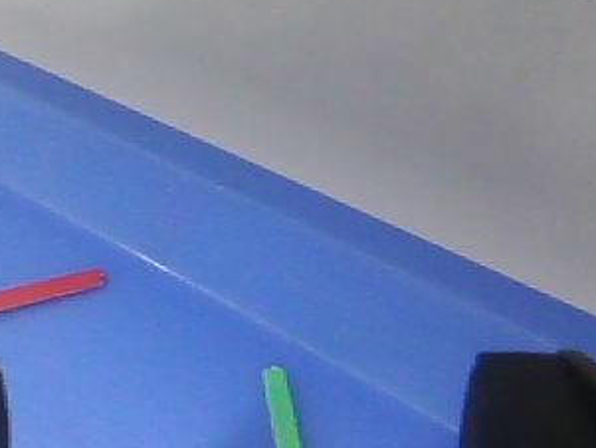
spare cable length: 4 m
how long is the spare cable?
The spare cable is 4 m long.
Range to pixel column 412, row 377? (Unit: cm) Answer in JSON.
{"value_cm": 23.0}
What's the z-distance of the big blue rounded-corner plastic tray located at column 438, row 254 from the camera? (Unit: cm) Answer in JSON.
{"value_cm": 22.8}
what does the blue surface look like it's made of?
It looks like smooth, slightly shiny plastic.
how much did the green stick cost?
Can't tell from the photo.
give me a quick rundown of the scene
A blue surface with a raised edge runs diagonally across the view, with a plain greyish area beyond it. A red stick lies at the left and a green one near the bottom, both cut off by the frame. Dark parts, probably the gripper's, show at the bottom corners.
